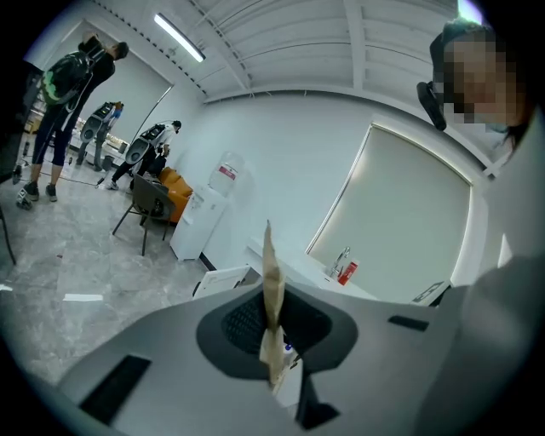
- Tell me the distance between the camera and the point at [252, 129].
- 165.3 cm
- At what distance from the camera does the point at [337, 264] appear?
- 89.3 cm
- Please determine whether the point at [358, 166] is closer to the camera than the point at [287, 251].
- no
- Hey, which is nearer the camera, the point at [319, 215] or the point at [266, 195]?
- the point at [319, 215]
